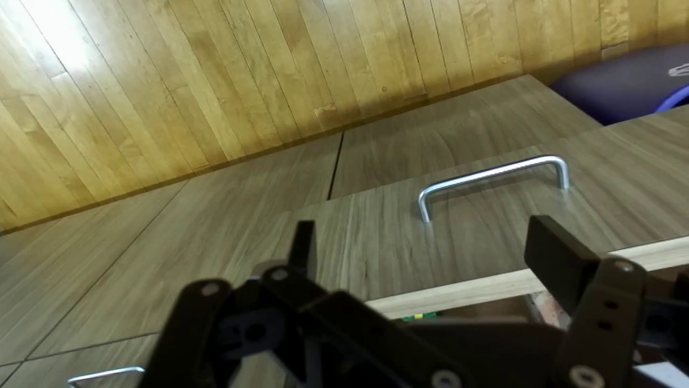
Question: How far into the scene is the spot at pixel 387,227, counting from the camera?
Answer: 33.5 cm

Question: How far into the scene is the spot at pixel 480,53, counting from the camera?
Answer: 93.0 cm

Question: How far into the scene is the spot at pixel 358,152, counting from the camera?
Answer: 78.2 cm

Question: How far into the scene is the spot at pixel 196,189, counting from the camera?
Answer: 95.1 cm

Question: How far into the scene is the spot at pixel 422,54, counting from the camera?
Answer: 94.2 cm

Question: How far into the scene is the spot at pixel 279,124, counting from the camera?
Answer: 105.3 cm

